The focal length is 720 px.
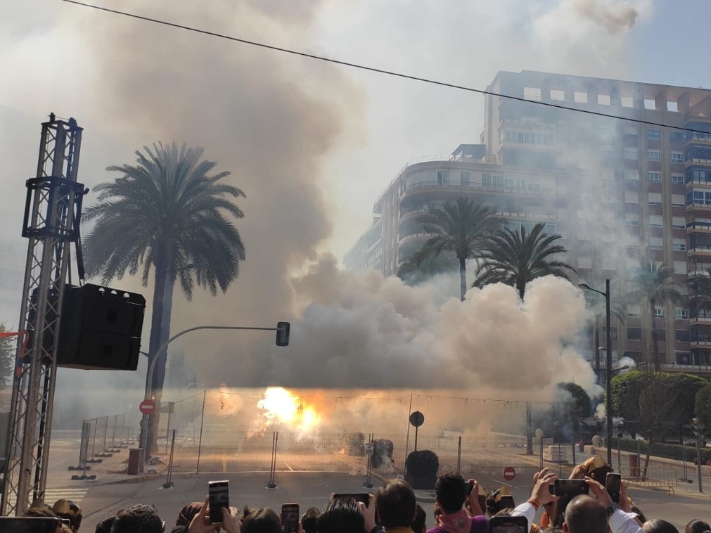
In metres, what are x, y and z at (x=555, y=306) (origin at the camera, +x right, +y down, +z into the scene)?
(11.87, 2.41, 42.23)

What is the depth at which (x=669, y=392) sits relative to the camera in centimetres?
4632

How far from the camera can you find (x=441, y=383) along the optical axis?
39.7 m

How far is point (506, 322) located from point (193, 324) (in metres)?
18.1

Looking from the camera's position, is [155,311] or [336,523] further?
[155,311]

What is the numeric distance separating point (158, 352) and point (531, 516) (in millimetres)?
23518

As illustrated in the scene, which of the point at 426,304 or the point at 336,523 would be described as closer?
the point at 336,523

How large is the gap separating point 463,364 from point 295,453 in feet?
40.9

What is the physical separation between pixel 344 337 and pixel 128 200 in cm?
1403

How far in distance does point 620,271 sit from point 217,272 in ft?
194

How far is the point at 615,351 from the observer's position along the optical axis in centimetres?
7878

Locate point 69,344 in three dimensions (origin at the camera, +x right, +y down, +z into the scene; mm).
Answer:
(-3487, 959, 8838)

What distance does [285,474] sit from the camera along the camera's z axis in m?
27.0

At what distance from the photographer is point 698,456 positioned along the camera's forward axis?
87.6 feet

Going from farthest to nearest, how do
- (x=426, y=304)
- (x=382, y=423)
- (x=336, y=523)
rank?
(x=426, y=304) → (x=382, y=423) → (x=336, y=523)

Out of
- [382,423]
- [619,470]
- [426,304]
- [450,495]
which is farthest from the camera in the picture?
[426,304]

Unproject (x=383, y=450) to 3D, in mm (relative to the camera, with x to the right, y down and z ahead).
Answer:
(1138, 7410, 28829)

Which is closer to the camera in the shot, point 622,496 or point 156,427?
point 622,496

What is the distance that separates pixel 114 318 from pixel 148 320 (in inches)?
1504

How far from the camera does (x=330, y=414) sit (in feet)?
125

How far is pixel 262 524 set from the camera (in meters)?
3.74

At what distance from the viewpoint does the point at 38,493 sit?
8.55 m

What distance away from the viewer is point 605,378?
74.5 m
